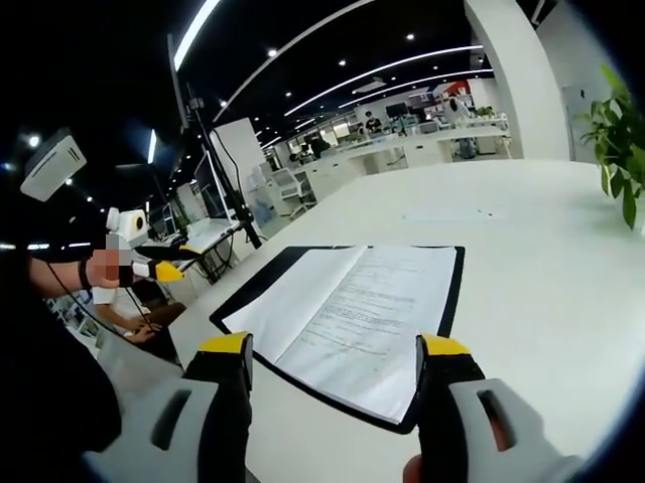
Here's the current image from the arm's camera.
how far away is the folder near x=456, y=292 from the camera in this shot
approximately 26.2 centimeters

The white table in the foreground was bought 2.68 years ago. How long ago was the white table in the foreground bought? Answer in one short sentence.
It was bought 2.68 years ago.

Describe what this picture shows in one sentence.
A gripper with yellow-tipped jaws faces an open black folder of papers on a white table, with desks, people and a green plant around the room.

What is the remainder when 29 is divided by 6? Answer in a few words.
The remainder is 5.

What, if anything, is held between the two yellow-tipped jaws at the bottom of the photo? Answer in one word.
Nothing

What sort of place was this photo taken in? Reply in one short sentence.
It was taken in a large open-plan office.

